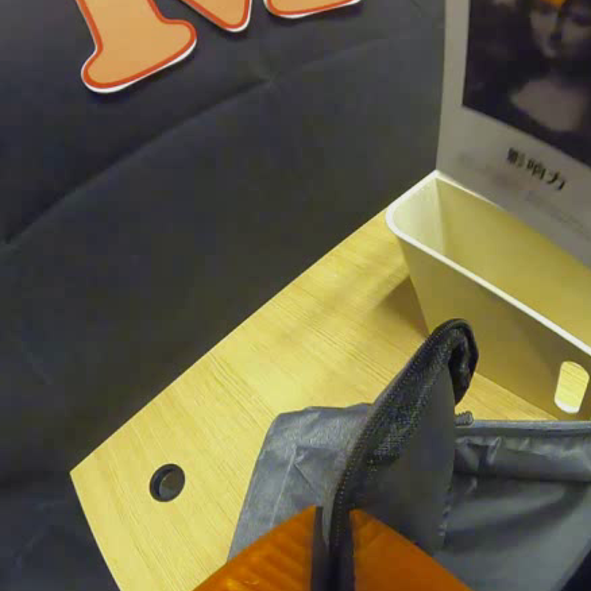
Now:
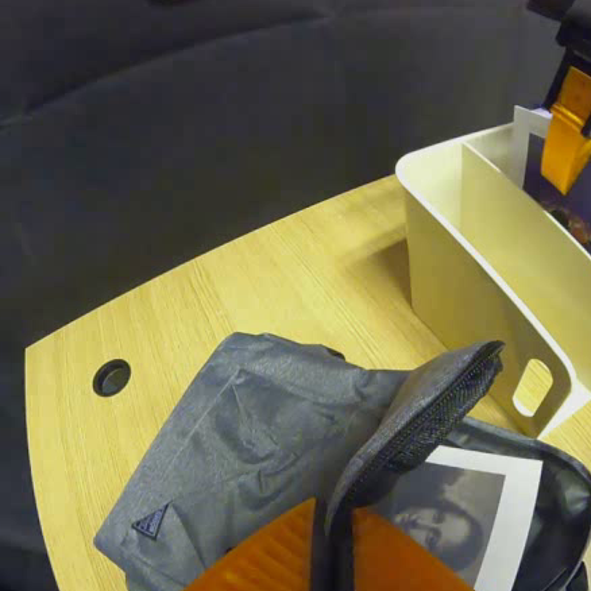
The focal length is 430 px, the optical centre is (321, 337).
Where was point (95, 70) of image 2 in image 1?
[62, 187]
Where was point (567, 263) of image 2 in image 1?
[563, 262]
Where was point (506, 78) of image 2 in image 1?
[444, 96]
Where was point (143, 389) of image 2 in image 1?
[202, 486]
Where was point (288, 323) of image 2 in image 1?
[323, 391]
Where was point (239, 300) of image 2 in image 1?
[267, 381]
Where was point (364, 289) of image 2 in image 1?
[384, 340]
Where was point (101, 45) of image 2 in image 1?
[61, 160]
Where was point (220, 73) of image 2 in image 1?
[183, 165]
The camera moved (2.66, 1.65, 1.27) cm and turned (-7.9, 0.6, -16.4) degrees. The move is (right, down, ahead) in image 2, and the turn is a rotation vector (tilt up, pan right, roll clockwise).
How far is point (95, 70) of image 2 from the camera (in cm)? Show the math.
In image 1: (62, 187)
Lens distortion: too large to triangulate
Depth by eye ≈ 30.0 cm
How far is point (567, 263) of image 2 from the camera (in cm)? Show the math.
In image 1: (563, 262)
Lens distortion: too large to triangulate
Depth by eye ≈ 33.2 cm
